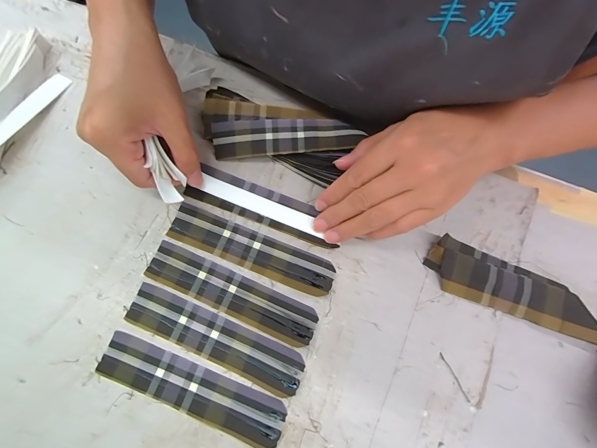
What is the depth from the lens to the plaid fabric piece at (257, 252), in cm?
23.6
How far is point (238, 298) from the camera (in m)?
0.23
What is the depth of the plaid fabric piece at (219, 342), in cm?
21.6
